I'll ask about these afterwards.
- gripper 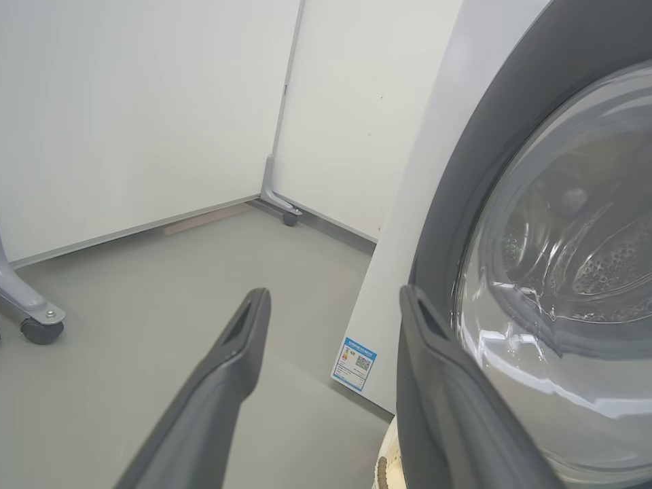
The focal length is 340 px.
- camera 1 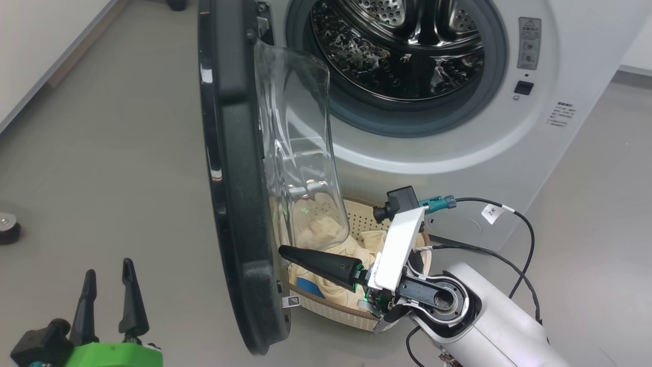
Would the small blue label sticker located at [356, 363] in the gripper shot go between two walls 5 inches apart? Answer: yes
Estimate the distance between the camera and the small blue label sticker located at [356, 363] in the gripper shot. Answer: It's about 23.7 inches away.
